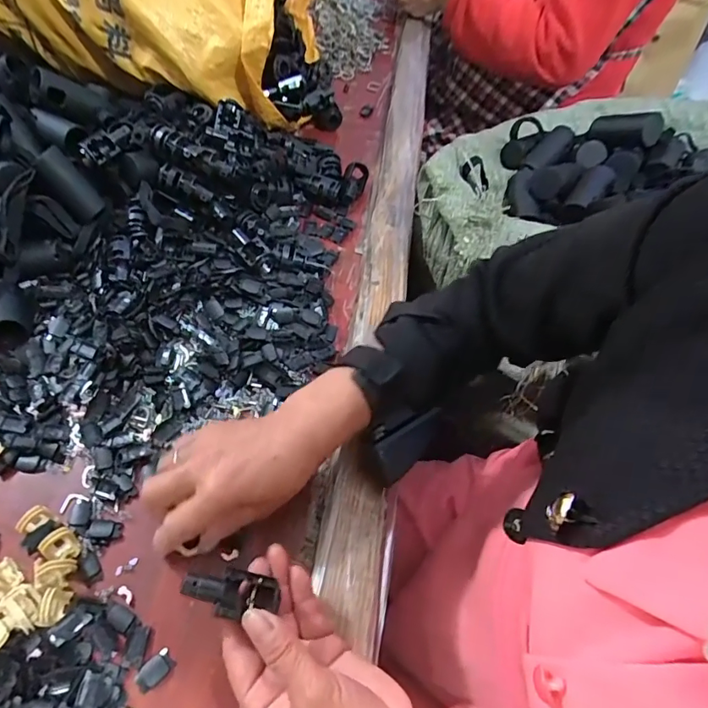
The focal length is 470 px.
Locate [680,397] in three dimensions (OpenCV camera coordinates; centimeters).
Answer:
(12.6, 1.9, 20.6)

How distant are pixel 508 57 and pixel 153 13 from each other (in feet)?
1.694

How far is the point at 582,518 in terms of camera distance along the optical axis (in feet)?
0.680

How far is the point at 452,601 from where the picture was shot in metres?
0.386

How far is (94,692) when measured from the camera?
0.243 meters

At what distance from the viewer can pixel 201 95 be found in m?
0.520

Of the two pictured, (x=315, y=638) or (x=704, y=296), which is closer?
(x=704, y=296)

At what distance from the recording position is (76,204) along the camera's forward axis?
42.0cm

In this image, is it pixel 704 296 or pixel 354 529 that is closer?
pixel 704 296

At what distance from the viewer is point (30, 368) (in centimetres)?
35.9

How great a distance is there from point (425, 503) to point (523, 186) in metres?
0.352

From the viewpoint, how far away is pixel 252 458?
287mm

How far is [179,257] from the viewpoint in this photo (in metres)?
0.431

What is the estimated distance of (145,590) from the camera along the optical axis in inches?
11.44

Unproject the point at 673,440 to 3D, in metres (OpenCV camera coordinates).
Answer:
(0.121, 0.035, 0.199)

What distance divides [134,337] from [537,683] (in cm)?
34.8

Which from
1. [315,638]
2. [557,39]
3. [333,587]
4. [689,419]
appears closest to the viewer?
[689,419]

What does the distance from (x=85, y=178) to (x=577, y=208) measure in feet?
1.547

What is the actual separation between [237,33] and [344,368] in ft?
1.278

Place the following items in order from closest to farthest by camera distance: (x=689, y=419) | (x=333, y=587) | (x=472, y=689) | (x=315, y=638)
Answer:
(x=689, y=419) < (x=315, y=638) < (x=333, y=587) < (x=472, y=689)

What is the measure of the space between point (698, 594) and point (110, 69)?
25.48 inches

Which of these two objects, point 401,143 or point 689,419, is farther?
point 401,143

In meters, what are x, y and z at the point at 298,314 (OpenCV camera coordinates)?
(-0.054, -0.033, 0.425)
